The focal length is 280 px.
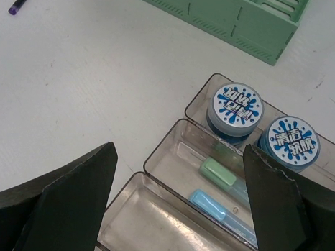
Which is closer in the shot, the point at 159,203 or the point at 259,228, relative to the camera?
the point at 259,228

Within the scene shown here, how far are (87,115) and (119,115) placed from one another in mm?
41

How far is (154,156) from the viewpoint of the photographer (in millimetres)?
355

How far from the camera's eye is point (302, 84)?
42.7cm

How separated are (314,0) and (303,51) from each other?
5.52 inches

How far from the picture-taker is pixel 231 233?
0.318 metres

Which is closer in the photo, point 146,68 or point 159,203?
point 159,203

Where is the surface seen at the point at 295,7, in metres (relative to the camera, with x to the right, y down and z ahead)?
(0.235, -0.217, 0.494)

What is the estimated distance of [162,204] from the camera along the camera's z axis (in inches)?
13.38

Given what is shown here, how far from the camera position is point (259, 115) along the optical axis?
0.317 metres

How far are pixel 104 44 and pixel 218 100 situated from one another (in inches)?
8.48

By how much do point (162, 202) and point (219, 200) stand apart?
0.232 feet

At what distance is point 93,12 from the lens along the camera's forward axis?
466 millimetres

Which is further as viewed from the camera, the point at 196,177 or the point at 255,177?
the point at 196,177

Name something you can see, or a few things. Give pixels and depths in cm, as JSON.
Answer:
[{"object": "green highlighter", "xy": [218, 175], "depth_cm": 33.9}]

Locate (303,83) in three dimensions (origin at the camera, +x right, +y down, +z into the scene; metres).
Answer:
(0.217, -0.067, 0.429)

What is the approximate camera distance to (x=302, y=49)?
45.8 centimetres

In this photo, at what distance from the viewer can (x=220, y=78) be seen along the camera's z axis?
0.365 metres
